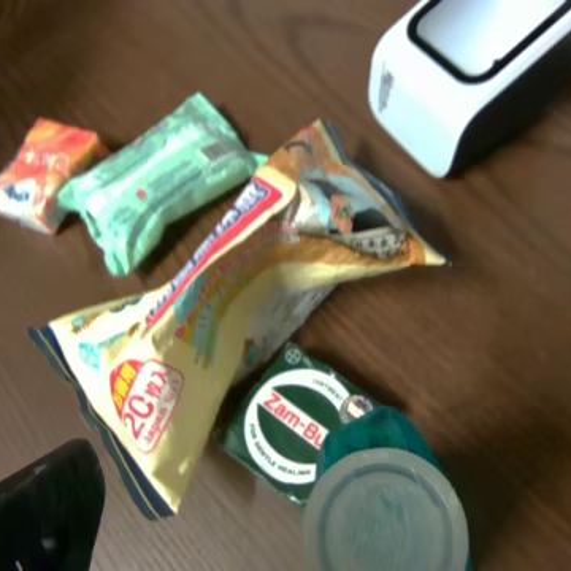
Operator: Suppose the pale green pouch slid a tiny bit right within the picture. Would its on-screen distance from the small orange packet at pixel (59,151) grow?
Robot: yes
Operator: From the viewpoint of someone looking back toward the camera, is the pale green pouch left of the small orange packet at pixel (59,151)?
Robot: yes
